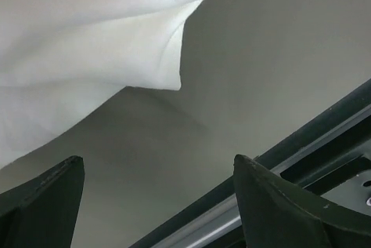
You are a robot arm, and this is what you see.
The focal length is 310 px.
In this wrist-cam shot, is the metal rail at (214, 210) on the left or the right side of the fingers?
Right.
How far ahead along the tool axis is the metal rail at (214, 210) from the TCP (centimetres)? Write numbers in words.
Two centimetres.
